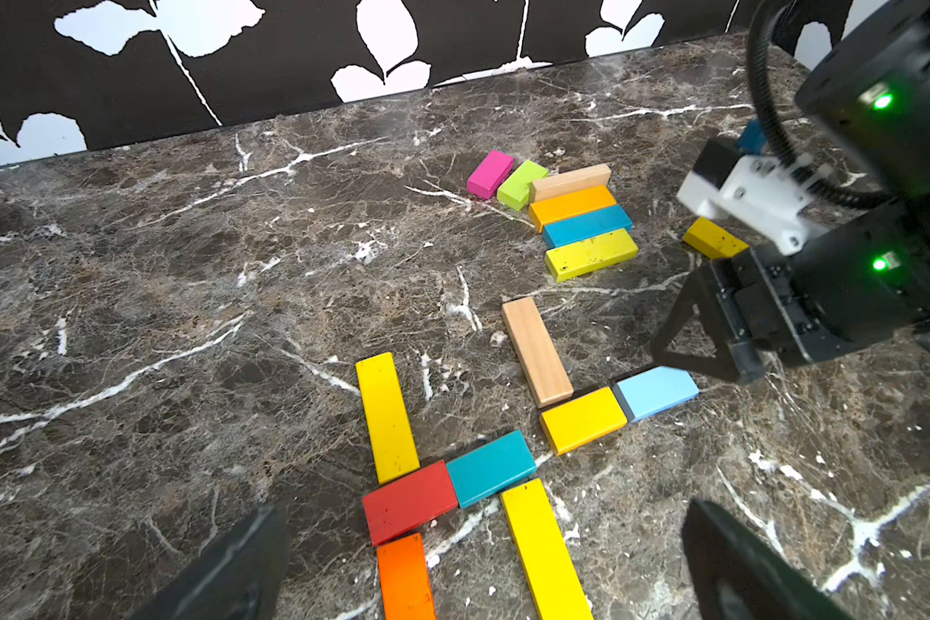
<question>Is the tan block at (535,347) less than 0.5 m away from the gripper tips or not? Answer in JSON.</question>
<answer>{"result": true}</answer>
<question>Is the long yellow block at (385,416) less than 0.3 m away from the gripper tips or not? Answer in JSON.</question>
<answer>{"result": true}</answer>
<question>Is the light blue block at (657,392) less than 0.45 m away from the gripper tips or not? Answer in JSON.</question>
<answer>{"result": true}</answer>
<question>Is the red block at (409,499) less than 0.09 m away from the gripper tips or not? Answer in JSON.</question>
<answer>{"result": false}</answer>
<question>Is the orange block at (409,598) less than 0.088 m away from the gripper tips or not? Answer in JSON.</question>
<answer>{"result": false}</answer>
